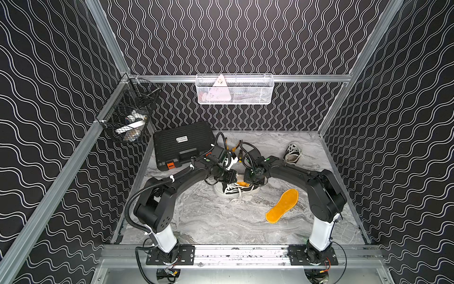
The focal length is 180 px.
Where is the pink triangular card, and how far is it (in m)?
(216, 94), 0.896 m
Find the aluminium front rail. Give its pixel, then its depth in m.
(116, 257), 0.756 m
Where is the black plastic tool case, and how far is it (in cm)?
(173, 147), 105.7 cm
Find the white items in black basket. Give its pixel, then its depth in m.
(131, 132), 0.839 m
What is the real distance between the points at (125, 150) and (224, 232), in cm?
67.1
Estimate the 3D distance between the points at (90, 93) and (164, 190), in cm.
54.3
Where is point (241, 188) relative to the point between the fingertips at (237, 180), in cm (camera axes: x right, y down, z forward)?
2.4, 4.2, 0.4
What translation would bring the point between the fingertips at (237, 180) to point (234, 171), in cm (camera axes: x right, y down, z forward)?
-1.4, -5.7, -9.0
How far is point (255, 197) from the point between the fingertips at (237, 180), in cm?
15.1
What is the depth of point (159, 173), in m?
1.022
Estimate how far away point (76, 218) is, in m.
0.644
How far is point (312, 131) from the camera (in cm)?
124.5
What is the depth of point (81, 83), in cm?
65.8
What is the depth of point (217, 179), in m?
0.769
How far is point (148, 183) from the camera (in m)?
0.486
